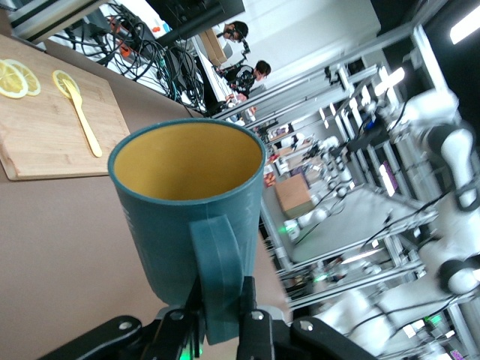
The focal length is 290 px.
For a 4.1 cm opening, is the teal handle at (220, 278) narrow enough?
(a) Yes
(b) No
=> a
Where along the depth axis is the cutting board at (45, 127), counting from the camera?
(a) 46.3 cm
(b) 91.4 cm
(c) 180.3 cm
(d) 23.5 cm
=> a
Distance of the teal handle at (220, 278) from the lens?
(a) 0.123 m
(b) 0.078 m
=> a
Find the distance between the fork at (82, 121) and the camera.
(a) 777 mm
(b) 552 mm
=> b
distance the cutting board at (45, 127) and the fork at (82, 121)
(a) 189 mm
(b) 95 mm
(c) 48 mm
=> b
